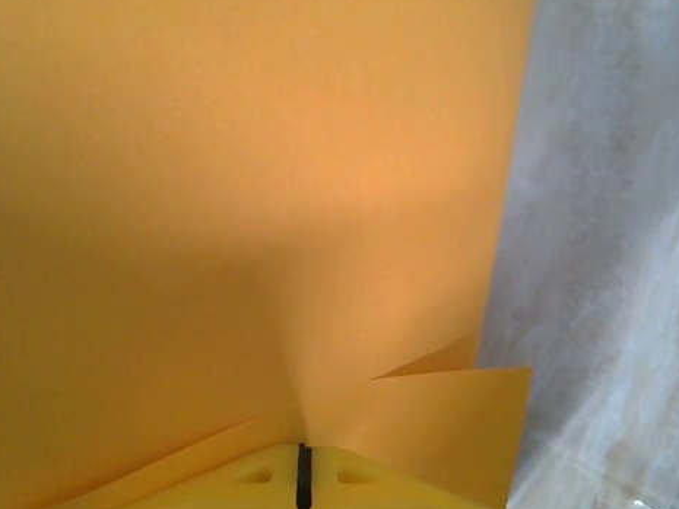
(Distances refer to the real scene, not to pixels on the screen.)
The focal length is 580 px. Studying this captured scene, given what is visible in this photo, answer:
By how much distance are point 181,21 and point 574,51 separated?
0.094 metres

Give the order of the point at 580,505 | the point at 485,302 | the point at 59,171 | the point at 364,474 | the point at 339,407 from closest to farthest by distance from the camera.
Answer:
1. the point at 59,171
2. the point at 364,474
3. the point at 339,407
4. the point at 485,302
5. the point at 580,505

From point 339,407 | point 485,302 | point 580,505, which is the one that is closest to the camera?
point 339,407

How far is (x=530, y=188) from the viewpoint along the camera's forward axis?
12.8 centimetres

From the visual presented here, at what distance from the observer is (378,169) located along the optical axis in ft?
0.310

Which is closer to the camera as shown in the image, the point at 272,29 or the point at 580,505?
the point at 272,29

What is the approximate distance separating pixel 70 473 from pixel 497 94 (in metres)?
0.096

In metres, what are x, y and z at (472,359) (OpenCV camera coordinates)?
(0.029, 0.023, 0.129)

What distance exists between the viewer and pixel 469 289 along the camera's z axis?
12.1 cm

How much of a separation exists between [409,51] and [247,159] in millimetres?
35

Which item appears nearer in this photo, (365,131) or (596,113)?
(365,131)

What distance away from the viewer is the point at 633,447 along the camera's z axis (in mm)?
233

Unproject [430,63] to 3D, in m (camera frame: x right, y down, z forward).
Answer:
(0.015, -0.032, 0.098)

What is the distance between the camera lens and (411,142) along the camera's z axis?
0.099 meters

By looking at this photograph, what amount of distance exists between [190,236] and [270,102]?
0.83 inches

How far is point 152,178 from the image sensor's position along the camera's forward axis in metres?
0.067

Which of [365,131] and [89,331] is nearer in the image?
[89,331]

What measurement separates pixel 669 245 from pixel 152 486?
0.192m

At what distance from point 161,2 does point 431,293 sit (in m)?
0.072

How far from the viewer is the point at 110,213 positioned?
64 mm

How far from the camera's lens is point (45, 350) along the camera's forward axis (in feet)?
0.203

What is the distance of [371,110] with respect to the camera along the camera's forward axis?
3.56 inches

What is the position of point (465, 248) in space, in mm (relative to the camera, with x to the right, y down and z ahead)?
(25, -1, 116)
